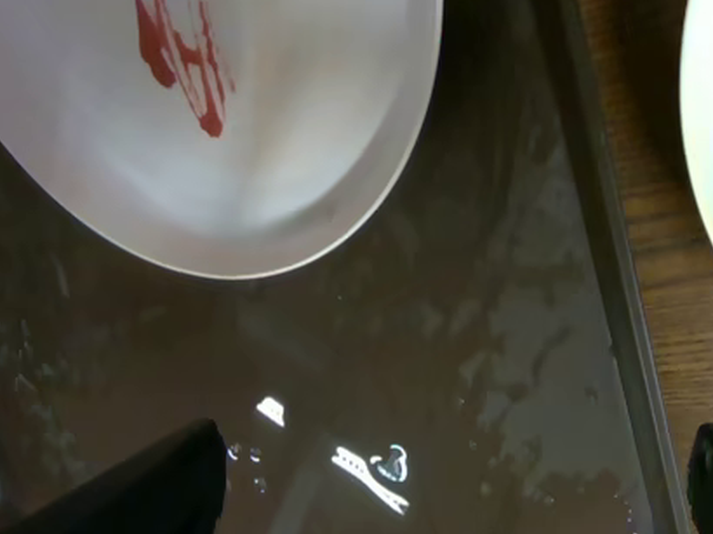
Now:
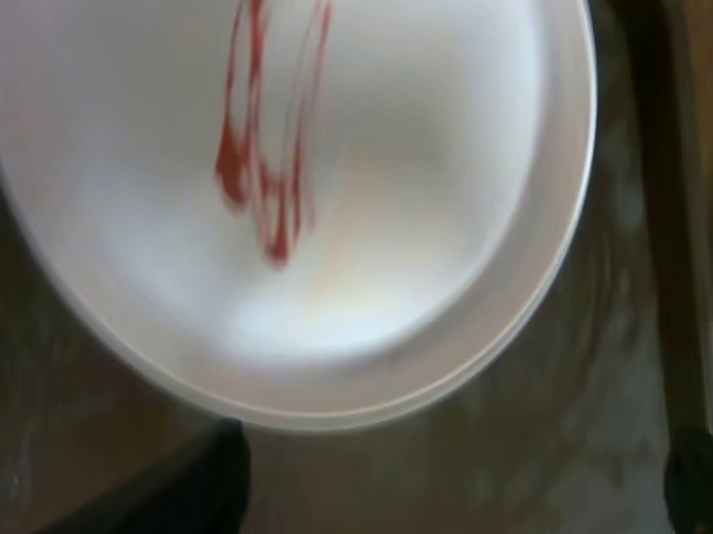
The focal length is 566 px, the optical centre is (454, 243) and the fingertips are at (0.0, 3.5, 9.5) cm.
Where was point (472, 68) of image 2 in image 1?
out of view
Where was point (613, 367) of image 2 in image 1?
[529, 188]
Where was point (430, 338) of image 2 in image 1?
[354, 186]
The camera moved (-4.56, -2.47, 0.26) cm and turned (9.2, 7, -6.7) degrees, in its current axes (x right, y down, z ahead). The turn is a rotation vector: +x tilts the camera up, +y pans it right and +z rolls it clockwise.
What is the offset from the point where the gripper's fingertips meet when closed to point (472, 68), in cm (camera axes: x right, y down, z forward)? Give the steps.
Match in image 1: out of view, so can't triangulate
Estimated depth ~ 15.6 cm
Right of the camera = (x - centre x) * depth / focal length = (472 - 454) * 15.6 / 566 = 0.5 cm
Down from the camera = (y - centre y) * depth / focal length = (68 - 243) * 15.6 / 566 = -4.8 cm
From the fingertips = (right, down, depth) - fingertips = (0.5, -4.8, 15.6) - (0.0, 3.5, 9.5) = (0.5, -8.3, 6.1) cm
Would closing now pinch that exact spot? no
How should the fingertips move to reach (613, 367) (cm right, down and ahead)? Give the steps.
Match in image 1: (529, 188)
Lens distortion: small
Without the rotation = (529, 188) rotated by (-9.2, -7, 6.7) degrees = (460, 284)
Shift in x = 460 - 613 = -153 px
Pixels from centre = 460 - 454 = 6 px
Depth = (focal length * move right - pixels from centre * move ahead) / shift = (566 * (-4.56) - 6 * 0.26) / (-153) = (-2580.96 - 1.56) / (-153) = -2582.52 / (-153) = 16.9 cm
Right of the camera = (x - centre x) * depth / focal length = (613 - 454) * 16.9 / 566 = 4.7 cm
Down from the camera = (y - centre y) * depth / focal length = (367 - 243) * 16.9 / 566 = 3.7 cm
From the fingertips = (right, down, depth) - fingertips = (4.7, 3.7, 16.9) - (0.0, 3.5, 9.5) = (4.7, 0.2, 7.4) cm
Would closing now pinch that exact spot? no
